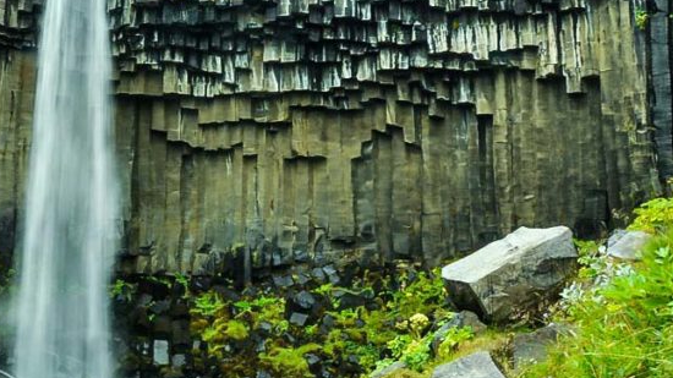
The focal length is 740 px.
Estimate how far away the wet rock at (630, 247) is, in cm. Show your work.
Endpoints: (607, 241), (649, 241)
True size ~ 33.9 cm
Size in the image = 649 - 607 = 42 px
Distance = focal length * true size / size in the image = 740 * 33.9 / 42 = 597.3 cm
